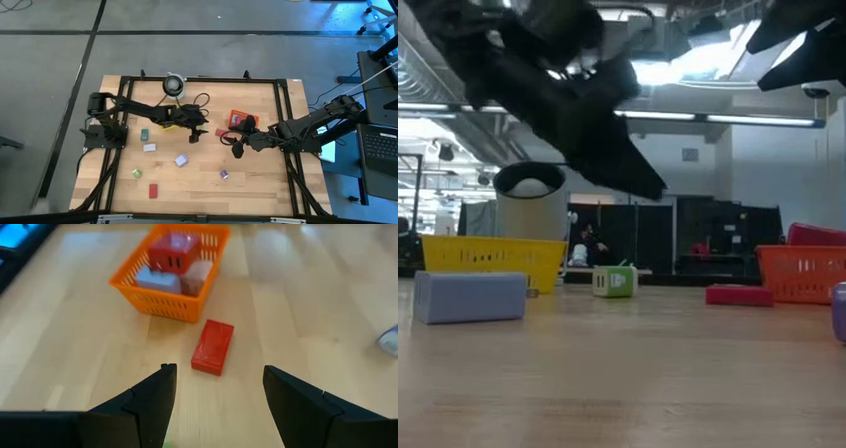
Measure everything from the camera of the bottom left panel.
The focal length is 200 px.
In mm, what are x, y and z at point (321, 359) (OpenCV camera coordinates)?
(139, 25, 231)

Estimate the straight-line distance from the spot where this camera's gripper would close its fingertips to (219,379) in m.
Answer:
0.115

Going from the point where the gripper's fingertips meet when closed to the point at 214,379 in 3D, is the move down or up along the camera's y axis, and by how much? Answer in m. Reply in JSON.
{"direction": "down", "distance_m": 0.027}

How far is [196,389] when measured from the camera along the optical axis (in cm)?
21.5

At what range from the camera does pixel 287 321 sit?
0.265 m

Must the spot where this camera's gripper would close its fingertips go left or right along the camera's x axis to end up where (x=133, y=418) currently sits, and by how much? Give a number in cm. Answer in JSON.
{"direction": "left", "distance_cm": 2.9}

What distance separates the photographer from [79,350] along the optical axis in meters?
0.247

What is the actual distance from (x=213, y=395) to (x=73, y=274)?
30.4cm

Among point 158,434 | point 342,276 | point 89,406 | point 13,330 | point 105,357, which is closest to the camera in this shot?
point 158,434

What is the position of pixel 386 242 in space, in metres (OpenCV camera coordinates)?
(0.330, -0.171, 0.357)

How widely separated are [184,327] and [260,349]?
3.92 inches

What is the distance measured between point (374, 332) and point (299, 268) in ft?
0.460

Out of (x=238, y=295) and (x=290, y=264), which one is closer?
(x=238, y=295)

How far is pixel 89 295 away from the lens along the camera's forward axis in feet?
0.994

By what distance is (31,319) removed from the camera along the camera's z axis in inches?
10.97

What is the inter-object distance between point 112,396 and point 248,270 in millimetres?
266

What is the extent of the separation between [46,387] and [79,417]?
242mm

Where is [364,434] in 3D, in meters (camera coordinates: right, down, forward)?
(0.039, 0.023, 0.047)

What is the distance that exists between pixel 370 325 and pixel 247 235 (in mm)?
252

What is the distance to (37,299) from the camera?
300 mm

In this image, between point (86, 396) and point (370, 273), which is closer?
point (86, 396)

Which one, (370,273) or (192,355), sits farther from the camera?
(370,273)

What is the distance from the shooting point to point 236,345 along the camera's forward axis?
245mm

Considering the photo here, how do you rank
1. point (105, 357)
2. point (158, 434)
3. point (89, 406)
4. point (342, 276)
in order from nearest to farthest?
1. point (158, 434)
2. point (89, 406)
3. point (105, 357)
4. point (342, 276)

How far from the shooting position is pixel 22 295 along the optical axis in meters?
0.307

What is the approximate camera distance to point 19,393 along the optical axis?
0.716ft

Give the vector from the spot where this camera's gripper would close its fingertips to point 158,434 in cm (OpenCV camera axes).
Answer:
(-2.7, 1.8, -3.2)
